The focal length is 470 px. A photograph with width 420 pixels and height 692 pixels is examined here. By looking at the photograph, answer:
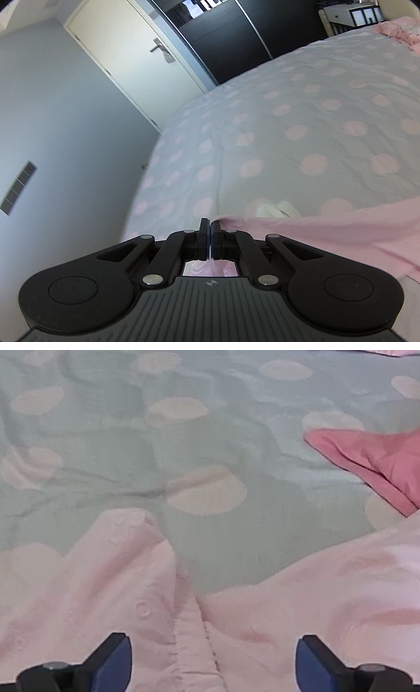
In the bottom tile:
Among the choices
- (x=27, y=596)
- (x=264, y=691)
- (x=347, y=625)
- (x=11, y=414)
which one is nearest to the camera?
(x=264, y=691)

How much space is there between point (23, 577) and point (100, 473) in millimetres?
137

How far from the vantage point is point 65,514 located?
407 millimetres

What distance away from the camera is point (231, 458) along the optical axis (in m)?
0.47

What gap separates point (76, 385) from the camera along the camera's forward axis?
0.58 meters

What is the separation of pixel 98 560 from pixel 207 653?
8.0 cm

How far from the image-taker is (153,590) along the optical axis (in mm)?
240

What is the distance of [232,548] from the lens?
1.235ft

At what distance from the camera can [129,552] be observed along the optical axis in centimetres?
25.9

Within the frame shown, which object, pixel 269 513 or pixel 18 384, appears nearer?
pixel 269 513

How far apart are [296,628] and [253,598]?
0.132ft

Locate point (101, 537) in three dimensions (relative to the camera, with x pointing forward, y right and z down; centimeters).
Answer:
(27.1, -6.3, 1.0)

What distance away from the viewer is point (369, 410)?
540mm

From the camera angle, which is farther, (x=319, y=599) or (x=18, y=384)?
(x=18, y=384)

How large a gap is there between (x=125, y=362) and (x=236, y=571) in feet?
1.33

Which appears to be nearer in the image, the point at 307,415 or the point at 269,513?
the point at 269,513

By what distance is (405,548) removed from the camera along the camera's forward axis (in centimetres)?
31.4

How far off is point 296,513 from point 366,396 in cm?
25.2

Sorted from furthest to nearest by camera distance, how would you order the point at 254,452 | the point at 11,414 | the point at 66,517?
the point at 11,414 > the point at 254,452 > the point at 66,517

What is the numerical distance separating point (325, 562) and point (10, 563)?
0.808ft

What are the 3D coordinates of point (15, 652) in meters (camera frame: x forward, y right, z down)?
(0.302, -0.135, 0.090)

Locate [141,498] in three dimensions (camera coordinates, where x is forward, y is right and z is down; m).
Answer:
(0.421, -0.061, -0.021)

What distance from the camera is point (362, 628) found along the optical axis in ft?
0.84
